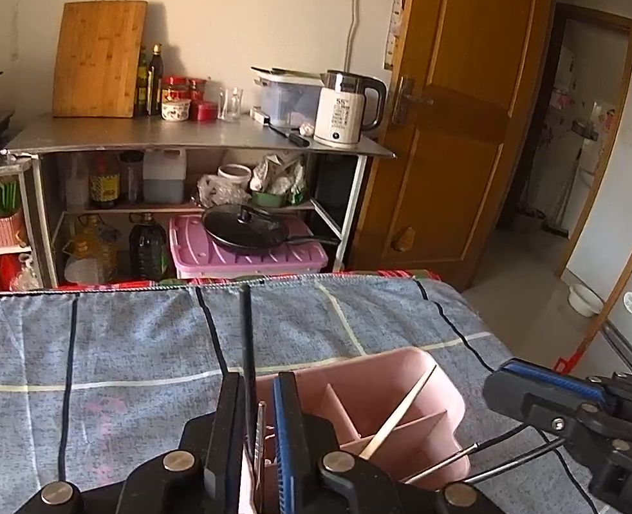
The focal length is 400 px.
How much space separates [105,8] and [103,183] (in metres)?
0.65

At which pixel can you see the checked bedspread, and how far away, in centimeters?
(11,379), 29.9 centimeters

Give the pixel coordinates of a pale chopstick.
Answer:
(400,414)

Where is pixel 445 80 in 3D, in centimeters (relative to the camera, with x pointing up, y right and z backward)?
(65.9, 49.8, -132.6)

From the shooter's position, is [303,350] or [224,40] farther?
[224,40]

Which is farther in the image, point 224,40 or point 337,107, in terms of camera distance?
point 224,40

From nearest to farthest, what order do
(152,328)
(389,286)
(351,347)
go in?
1. (152,328)
2. (351,347)
3. (389,286)

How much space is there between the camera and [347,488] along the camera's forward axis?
0.07 metres

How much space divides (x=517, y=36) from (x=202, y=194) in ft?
4.82

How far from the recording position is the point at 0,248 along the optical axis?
2.952 feet

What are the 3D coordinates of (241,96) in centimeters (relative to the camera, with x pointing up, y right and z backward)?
(57.3, -25.2, -131.3)

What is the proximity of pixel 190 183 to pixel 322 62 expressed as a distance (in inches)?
28.67

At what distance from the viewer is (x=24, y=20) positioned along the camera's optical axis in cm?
93.4

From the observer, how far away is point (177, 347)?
39.8cm

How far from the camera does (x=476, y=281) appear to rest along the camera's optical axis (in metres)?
2.18

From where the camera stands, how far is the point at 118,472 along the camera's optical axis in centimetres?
25.9

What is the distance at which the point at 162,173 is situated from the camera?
1330 mm

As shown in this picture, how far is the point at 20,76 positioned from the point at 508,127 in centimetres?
199.2

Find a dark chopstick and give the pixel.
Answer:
(247, 340)

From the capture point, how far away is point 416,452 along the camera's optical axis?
0.26 metres
